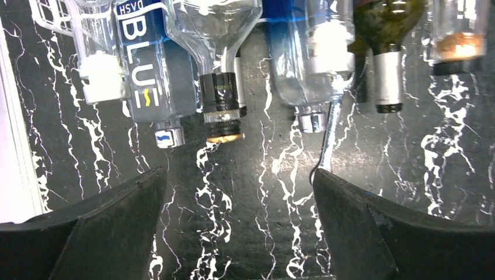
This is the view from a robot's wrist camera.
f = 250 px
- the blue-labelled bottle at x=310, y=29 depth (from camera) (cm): 18.4
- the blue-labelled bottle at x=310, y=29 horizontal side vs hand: right
